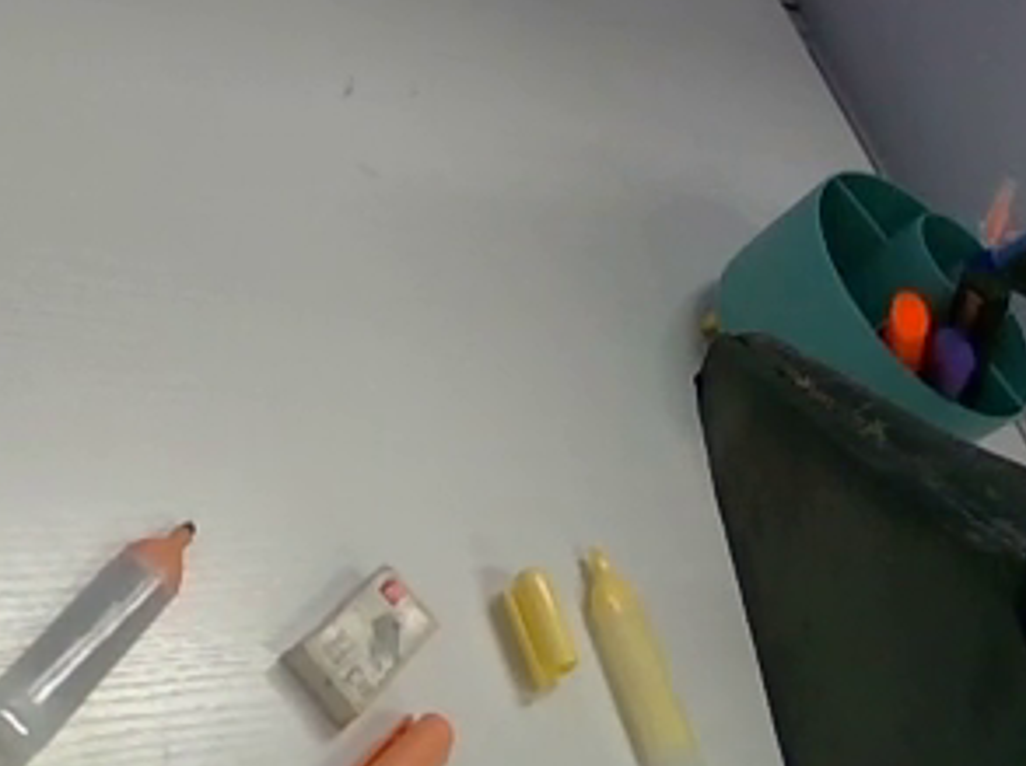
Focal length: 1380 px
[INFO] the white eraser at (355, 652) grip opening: 2.9 cm
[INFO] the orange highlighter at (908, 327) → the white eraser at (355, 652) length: 33.0 cm
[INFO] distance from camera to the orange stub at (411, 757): 46.2 cm
